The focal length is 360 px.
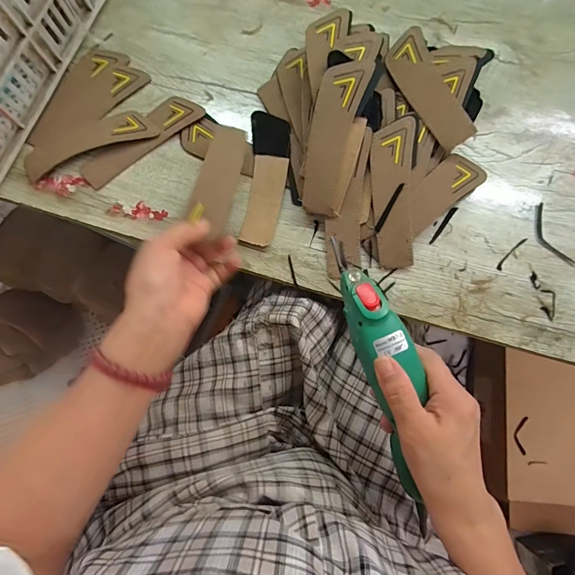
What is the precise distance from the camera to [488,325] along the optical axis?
388mm

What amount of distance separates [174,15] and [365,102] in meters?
0.299

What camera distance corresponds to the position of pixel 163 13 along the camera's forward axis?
0.473 metres

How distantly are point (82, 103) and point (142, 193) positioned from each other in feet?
0.475

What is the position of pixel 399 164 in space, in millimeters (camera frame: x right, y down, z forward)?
(119, -129, 383)

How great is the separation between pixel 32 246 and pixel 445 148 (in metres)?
0.688

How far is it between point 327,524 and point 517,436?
0.727 metres

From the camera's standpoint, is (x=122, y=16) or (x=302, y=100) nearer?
(x=302, y=100)

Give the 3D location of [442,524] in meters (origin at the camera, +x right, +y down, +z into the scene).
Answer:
(0.106, 0.162, 0.249)

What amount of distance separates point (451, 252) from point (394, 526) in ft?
0.971

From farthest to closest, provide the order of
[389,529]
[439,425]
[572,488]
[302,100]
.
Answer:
1. [572,488]
2. [302,100]
3. [389,529]
4. [439,425]

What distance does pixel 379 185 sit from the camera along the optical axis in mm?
387

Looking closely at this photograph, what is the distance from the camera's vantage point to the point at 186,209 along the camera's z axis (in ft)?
1.155

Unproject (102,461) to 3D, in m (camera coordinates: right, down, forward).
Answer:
(-0.140, 0.132, 0.275)

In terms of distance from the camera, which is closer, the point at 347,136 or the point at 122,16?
the point at 347,136

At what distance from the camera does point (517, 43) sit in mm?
457

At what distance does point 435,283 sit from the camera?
39.9cm

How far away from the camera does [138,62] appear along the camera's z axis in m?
0.462

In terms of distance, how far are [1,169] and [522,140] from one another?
61.1cm

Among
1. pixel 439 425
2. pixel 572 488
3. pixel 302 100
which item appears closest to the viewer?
pixel 439 425

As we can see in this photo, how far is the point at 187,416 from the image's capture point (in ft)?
1.247

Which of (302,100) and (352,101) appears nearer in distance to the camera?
(352,101)

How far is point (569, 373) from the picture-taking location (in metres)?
0.754
